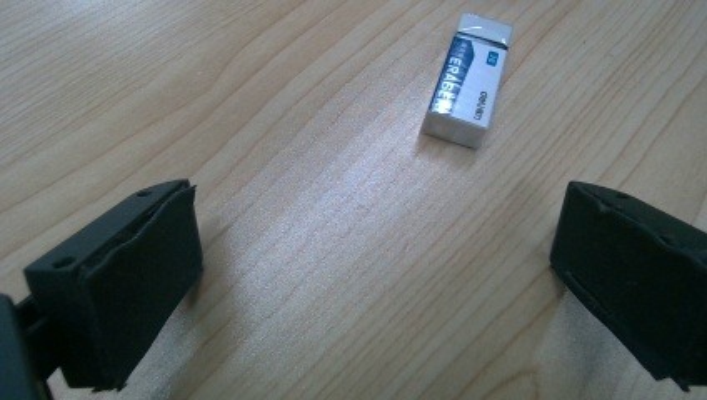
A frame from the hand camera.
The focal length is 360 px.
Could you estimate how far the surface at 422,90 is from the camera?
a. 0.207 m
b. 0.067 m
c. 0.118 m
c
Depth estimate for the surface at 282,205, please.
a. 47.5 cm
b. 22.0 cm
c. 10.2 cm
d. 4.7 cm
c
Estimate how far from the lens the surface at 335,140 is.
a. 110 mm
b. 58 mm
a
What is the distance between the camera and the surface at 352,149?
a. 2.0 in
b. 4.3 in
b
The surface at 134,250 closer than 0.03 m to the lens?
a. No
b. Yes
a
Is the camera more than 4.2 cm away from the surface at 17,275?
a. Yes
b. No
a
